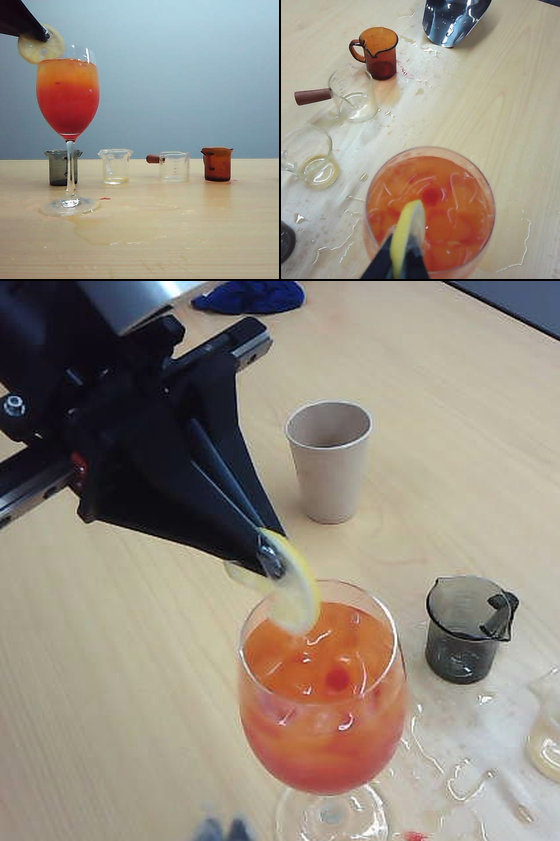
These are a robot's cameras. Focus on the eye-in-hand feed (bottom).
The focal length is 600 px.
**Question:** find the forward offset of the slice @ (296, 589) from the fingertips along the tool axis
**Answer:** 14.6 cm

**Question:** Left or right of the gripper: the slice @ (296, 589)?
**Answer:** right

